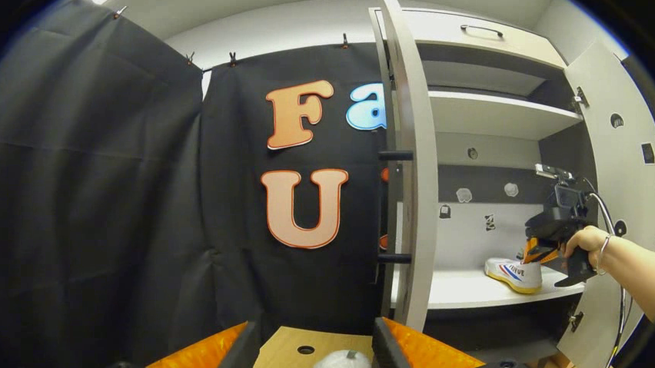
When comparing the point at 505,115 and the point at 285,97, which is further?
the point at 285,97

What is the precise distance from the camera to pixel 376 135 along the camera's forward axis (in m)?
0.842

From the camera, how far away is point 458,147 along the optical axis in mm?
723

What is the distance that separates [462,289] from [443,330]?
0.226m

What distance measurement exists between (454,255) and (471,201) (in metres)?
0.202

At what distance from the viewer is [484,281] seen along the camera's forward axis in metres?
0.490

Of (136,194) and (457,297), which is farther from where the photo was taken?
(136,194)

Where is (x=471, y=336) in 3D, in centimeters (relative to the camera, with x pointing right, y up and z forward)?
(42.4, -47.1, 47.7)

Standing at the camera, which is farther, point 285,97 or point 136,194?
point 285,97

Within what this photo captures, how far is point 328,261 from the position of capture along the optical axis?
2.688 ft

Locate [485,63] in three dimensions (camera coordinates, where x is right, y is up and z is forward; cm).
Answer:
(45.7, 41.5, 52.2)

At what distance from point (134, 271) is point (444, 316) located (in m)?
1.014

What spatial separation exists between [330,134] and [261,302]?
79.1 centimetres

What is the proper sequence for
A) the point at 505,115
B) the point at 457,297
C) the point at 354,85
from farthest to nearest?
1. the point at 354,85
2. the point at 505,115
3. the point at 457,297

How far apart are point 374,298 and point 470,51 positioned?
3.084 feet

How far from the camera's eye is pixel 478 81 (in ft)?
2.099

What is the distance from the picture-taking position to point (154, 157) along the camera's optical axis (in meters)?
0.677

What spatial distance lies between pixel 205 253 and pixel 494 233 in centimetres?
102.0

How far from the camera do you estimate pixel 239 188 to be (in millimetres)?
920

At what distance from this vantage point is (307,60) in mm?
969

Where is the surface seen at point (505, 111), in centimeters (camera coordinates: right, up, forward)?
(45.3, 22.6, 48.3)

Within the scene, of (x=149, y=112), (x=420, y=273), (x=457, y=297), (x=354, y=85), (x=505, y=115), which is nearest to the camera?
(x=420, y=273)

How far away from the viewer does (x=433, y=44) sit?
0.493 meters
